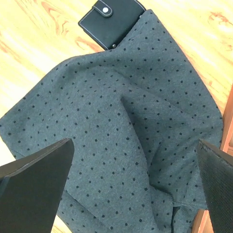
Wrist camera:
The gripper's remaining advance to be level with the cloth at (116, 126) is 10 centimeters.
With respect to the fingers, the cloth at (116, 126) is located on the left.
